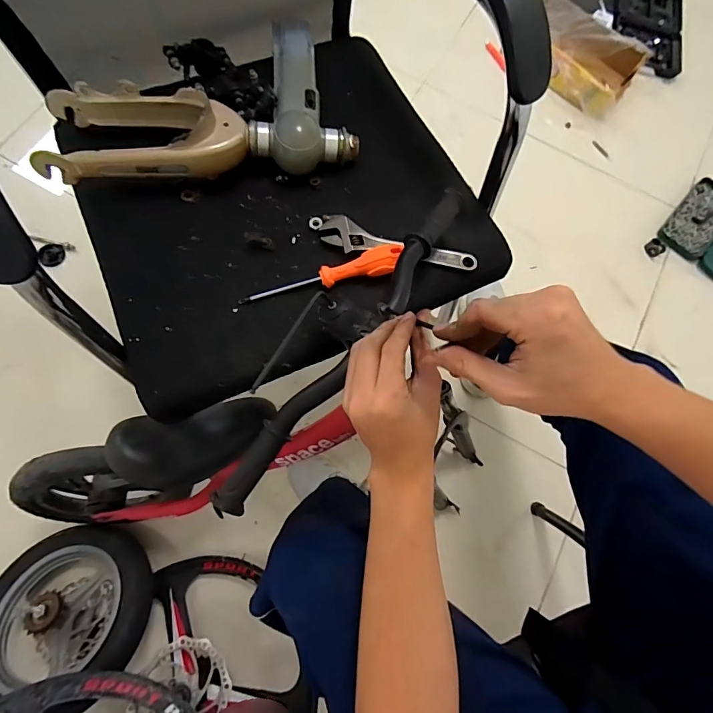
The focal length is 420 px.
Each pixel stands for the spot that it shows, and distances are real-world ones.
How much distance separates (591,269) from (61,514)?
4.235 ft

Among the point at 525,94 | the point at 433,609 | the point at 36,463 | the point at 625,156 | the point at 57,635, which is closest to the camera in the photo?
the point at 433,609

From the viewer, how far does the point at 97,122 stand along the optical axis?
53.0 centimetres

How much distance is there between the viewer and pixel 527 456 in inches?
36.08

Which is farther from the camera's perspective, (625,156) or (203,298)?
(625,156)

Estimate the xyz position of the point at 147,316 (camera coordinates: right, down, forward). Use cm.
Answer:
(-23.8, -4.6, 47.4)

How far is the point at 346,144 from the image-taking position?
0.524 meters

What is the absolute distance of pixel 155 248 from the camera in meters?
0.490

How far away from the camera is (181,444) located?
61.2cm

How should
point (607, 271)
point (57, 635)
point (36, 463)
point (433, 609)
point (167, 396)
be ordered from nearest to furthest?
point (433, 609) → point (167, 396) → point (36, 463) → point (57, 635) → point (607, 271)

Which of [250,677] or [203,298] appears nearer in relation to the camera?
[203,298]

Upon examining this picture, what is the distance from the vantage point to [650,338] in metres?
1.047

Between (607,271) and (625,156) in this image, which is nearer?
(607,271)

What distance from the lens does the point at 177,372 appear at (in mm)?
473

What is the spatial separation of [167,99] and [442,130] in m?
0.874

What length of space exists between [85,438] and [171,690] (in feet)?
1.683

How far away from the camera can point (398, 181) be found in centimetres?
54.6

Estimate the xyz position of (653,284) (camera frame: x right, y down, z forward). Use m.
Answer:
(0.763, -0.186, 1.073)

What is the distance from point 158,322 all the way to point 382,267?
263mm

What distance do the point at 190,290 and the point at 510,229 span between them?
35.22 inches

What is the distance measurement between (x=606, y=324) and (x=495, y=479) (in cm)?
51.7

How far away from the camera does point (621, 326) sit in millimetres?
1070

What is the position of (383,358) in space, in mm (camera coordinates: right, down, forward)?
(20, 2, 315)
